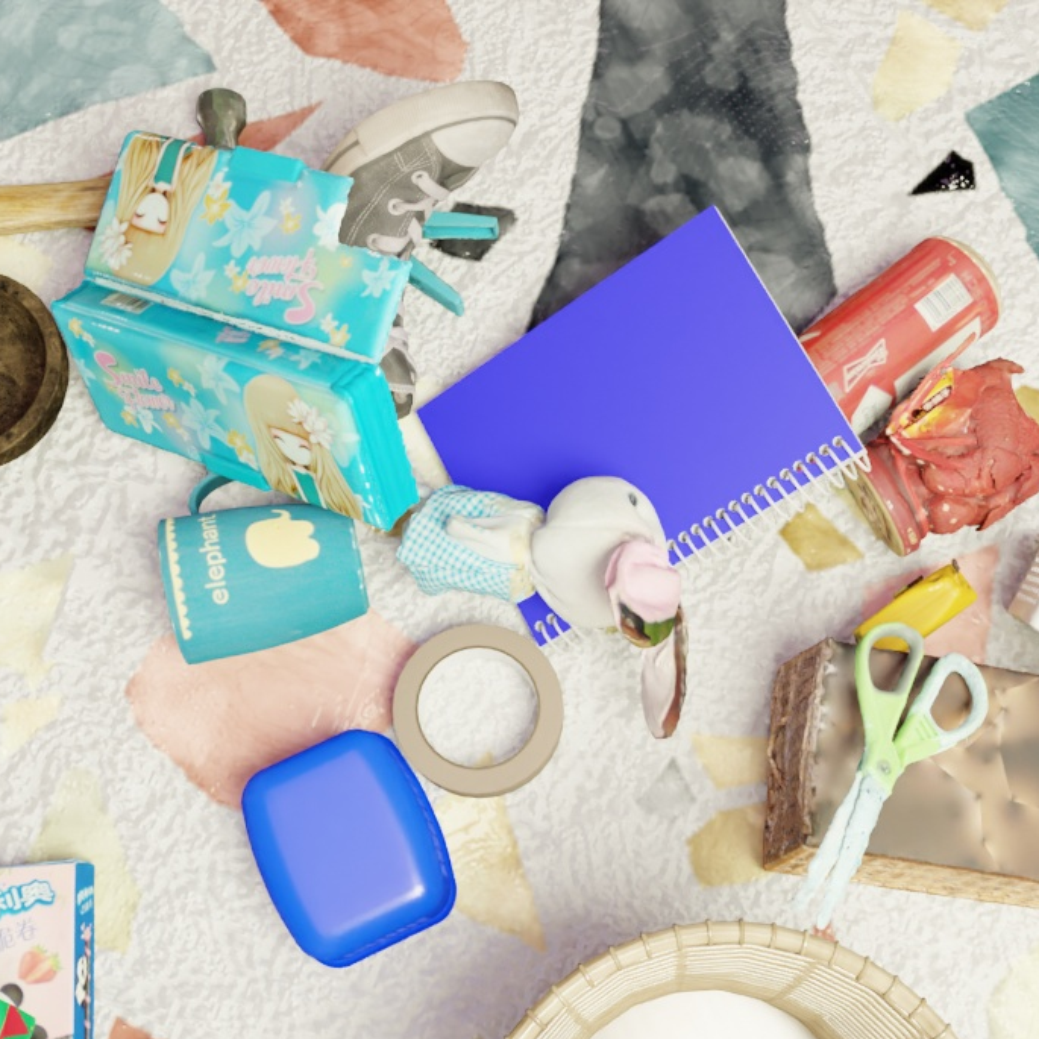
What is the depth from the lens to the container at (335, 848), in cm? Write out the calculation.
Edges: (304, 750), (394, 944)
Physical size parallel to the image plane ≈ 11.4 cm
Size in the image = √((394 − 304)² + (944 − 750)²) = 214 px
Focal length ≈ 1390 px
Distance from the camera = focal length × physical size ÷ size in the image = 1390 × 11.4 ÷ 214 = 74.0 cm
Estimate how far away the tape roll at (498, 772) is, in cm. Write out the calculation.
Edges: (477, 623), (477, 798)
Physical size parallel to the image plane ≈ 9.8 cm
Size in the image = 798 − 623 = 175 px
Distance from the camera = focal length × physical size ÷ size in the image = 1390 × 9.8 ÷ 175 = 77.8 cm
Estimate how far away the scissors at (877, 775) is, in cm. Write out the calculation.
Edges: (979, 669), (796, 908)
Physical size parallel to the image plane ≈ 13.5 cm
Size in the image = √((979 − 796)² + (908 − 669)²) = 301 px
Distance from the camera = focal length × physical size ÷ size in the image = 1390 × 13.5 ÷ 301 = 62.3 cm
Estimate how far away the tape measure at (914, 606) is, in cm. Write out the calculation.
Edges: (856, 640), (959, 568)
Physical size parallel to the image plane ≈ 7.0 cm
Size in the image = √((959 − 856)² + (640 − 568)²) = 126 px
Distance from the camera = focal length × physical size ÷ size in the image = 1390 × 7.0 ÷ 126 = 77.2 cm
